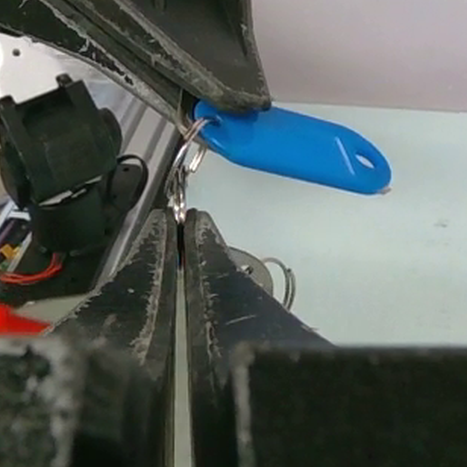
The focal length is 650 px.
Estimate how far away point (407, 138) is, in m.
0.65
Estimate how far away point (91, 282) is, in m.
0.52
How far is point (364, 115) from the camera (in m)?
0.69
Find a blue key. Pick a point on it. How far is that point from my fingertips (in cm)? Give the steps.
Where the fingertips would meet: pixel (183, 221), depth ≈ 14.9 cm
Blue key: pixel (276, 140), depth ≈ 13.8 cm
Ahead = object depth - fingertip depth = 13.8 - 14.9 = -1.1 cm
Right of the fingertips ≈ 2.0 cm
Down from the fingertips ≈ -1.8 cm
Straight-line distance = sqrt(ahead^2 + right^2 + down^2) = sqrt((-1.1)^2 + 2.0^2 + (-1.8)^2) = 2.9 cm
